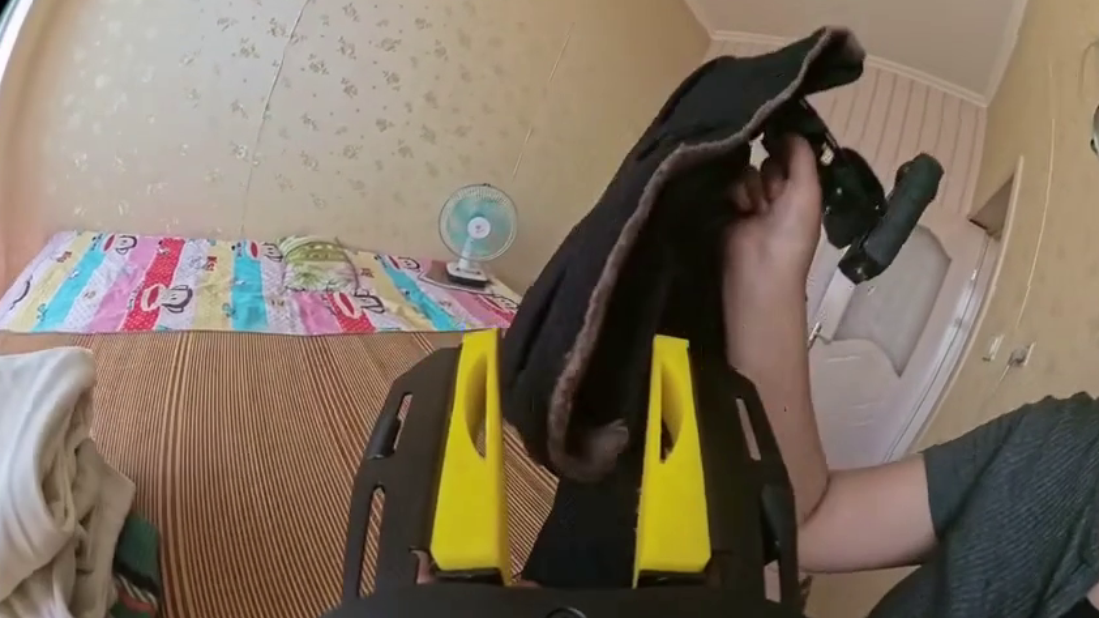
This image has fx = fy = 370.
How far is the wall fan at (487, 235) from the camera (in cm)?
193.1
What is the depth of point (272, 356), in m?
0.804
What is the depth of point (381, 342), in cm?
110.9
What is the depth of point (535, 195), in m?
2.307
